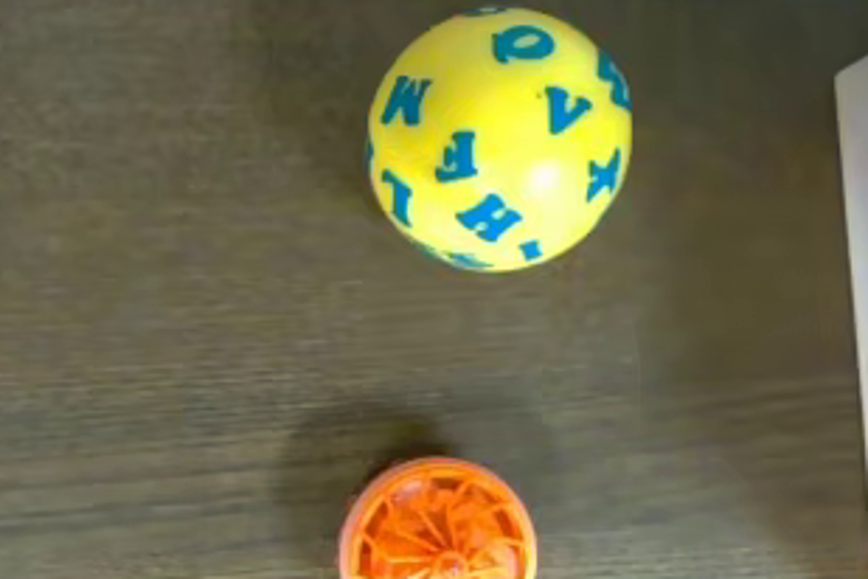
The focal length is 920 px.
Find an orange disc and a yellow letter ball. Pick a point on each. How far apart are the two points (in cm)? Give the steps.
Orange disc: pixel (439, 541), depth ≈ 23.3 cm
Yellow letter ball: pixel (504, 99), depth ≈ 20.5 cm
Gap in the image plane ≈ 10.6 cm
Depth gap = 23.3 − 20.5 = 2.8 cm
Distance = √(gap in the image plane² + depth gap²) = √(10.6² + 2.8²) = 11.0 cm
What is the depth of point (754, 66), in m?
0.282
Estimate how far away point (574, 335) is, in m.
0.269
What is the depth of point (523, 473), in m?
0.265
